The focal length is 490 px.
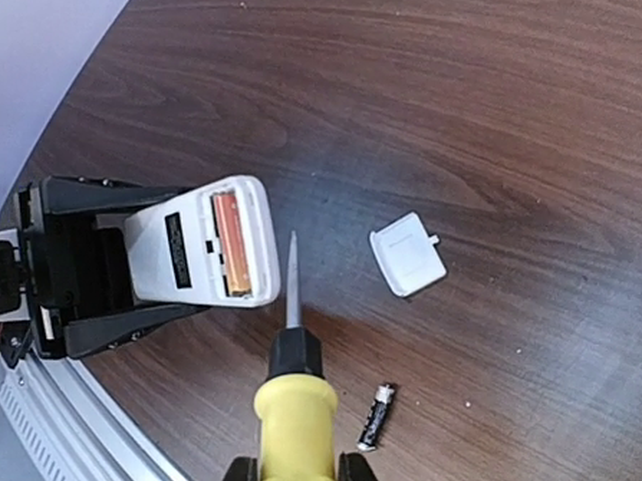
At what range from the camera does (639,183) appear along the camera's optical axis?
25.9 centimetres

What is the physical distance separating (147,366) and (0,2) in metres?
0.574

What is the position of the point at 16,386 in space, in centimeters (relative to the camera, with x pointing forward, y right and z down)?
(45.4, -33.6, 16.9)

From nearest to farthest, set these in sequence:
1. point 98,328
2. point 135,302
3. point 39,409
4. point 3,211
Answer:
point 98,328
point 135,302
point 39,409
point 3,211

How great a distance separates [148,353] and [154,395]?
0.121 feet

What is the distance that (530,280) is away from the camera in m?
0.274

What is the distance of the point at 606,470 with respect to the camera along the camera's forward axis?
21.8cm

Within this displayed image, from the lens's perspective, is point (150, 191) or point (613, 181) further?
point (613, 181)

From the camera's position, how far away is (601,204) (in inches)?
10.53

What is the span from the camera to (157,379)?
14.73 inches

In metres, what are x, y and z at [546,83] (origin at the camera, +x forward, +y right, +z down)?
(0.308, 0.161, -0.108)

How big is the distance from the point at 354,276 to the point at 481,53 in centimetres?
19.4

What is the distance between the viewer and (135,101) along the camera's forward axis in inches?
20.68

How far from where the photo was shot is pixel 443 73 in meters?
0.350

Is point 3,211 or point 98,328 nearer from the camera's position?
point 98,328

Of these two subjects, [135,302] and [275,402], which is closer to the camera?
[275,402]

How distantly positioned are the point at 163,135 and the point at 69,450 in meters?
0.328

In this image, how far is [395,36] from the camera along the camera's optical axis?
38.3 cm

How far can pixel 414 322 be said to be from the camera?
0.981 feet

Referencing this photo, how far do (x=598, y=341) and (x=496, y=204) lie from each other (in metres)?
0.108

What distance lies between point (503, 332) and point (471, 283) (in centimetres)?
3.7

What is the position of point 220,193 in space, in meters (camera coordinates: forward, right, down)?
(0.206, -0.043, -0.020)

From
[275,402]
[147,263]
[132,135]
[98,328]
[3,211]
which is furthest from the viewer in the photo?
[3,211]
